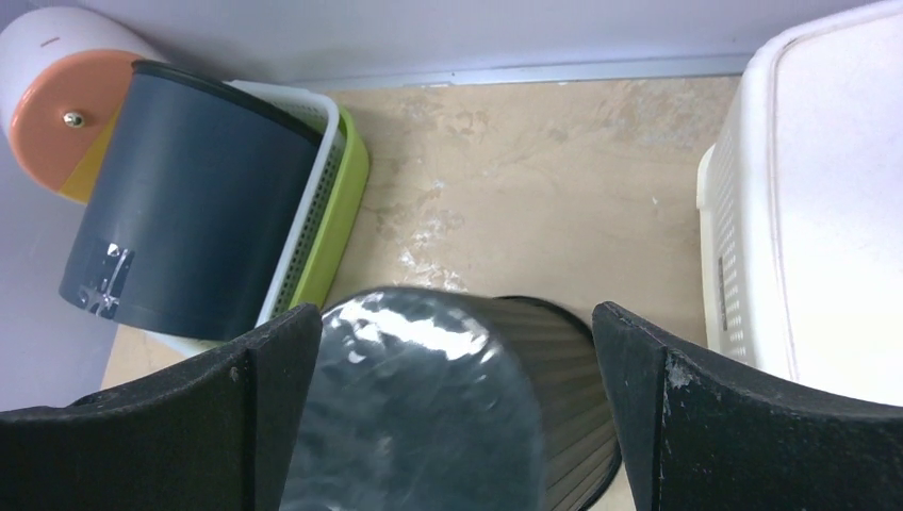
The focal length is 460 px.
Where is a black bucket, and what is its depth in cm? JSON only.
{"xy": [208, 160], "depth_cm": 46.7}
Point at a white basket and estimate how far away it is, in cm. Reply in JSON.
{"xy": [801, 180], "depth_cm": 26.9}
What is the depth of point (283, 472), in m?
0.119
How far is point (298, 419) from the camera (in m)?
0.130
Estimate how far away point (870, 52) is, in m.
0.269
